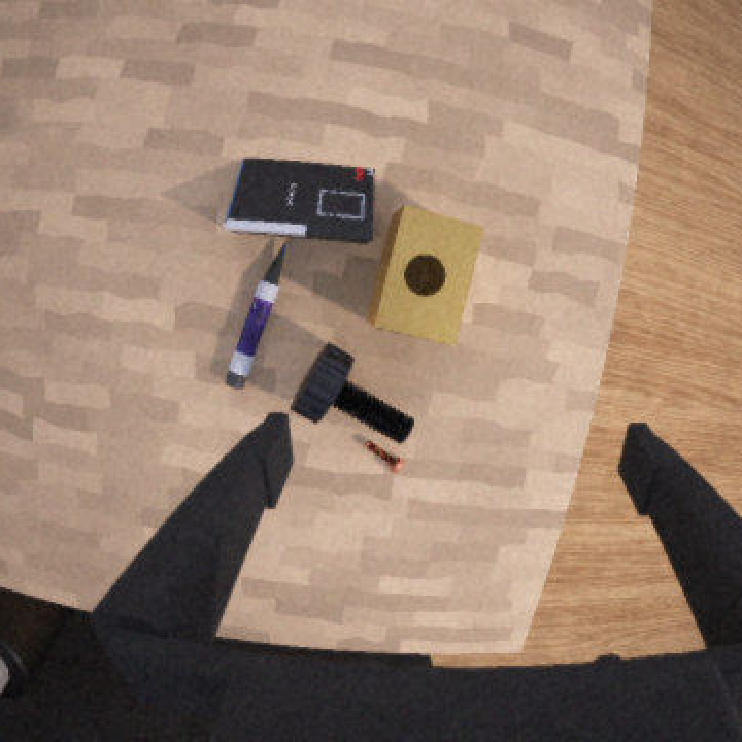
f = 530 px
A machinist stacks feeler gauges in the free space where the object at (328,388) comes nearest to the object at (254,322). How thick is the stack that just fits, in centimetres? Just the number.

3

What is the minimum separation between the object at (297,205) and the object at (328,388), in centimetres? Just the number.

6

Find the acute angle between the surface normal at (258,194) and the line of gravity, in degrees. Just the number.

39

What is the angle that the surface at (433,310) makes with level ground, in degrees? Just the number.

0

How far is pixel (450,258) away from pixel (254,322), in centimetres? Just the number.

13

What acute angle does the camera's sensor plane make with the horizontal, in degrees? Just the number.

12

